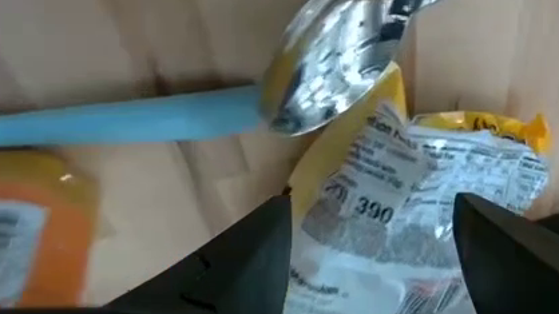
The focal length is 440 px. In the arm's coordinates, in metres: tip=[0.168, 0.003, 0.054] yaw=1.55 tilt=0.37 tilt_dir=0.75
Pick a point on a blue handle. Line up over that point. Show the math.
Blue handle: at (117, 118)
Going straight down, the gripper lands at: (334, 119)
Gap right in the image ≈ -0.070 m
Gap up in the image ≈ 0.005 m
Image right, in the arm's axes = (cos(yaw), sin(yaw)) = (cos(1.55), sin(1.55)) = (0.021, 1.000)
Image up, in the arm's axes = (-sin(yaw), cos(yaw)) = (-1.000, 0.021)
Move = gap right * image right + gap up * image up = -0.070 * (0.021, 1.000) + 0.005 * (-1.000, 0.021) = (-0.006, -0.070) m
Target = tip + move = (0.168, 0.003) + (-0.006, -0.070) = (0.162, -0.067) m
Distance to move = sqrt((-0.006)^2 + (-0.070)^2) = 0.070 m
Lined up before the move (within 0.02 m)? 0.070 >= 0.02, so no
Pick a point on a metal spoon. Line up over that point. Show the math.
Metal spoon: at (337, 47)
Going straight down, the gripper lands at: (334, 119)
Gap right in the image ≈ 0.001 m
Gap up in the image ≈ 0.025 m
Image right, in the arm's axes = (cos(yaw), sin(yaw)) = (cos(1.55), sin(1.55)) = (0.021, 1.000)
Image up, in the arm's axes = (-sin(yaw), cos(yaw)) = (-1.000, 0.021)
Move = gap right * image right + gap up * image up = 0.001 * (0.021, 1.000) + 0.025 * (-1.000, 0.021) = (-0.025, 0.002) m
Target = tip + move = (0.168, 0.003) + (-0.025, 0.002) = (0.143, 0.005) m
Distance to move = sqrt((-0.025)^2 + 0.002^2) = 0.025 m
Lined up before the move (within 0.02 m)? 0.025 >= 0.02, so no
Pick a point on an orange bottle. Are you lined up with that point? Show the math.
Orange bottle: at (3, 221)
Going straight down, the gripper lands at: (334, 119)
Gap right in the image ≈ -0.106 m
Gap up in the image ≈ -0.016 m
Image right, in the arm's axes = (cos(yaw), sin(yaw)) = (cos(1.55), sin(1.55)) = (0.021, 1.000)
Image up, in the arm's axes = (-sin(yaw), cos(yaw)) = (-1.000, 0.021)
Move = gap right * image right + gap up * image up = -0.106 * (0.021, 1.000) + (-0.016) * (-1.000, 0.021) = (0.014, -0.106) m
Target = tip + move = (0.168, 0.003) + (0.014, -0.106) = (0.182, -0.103) m
Distance to move = sqrt(0.014^2 + (-0.106)^2) = 0.107 m
Lined up (within 0.02 m)? 0.107 >= 0.02, so no
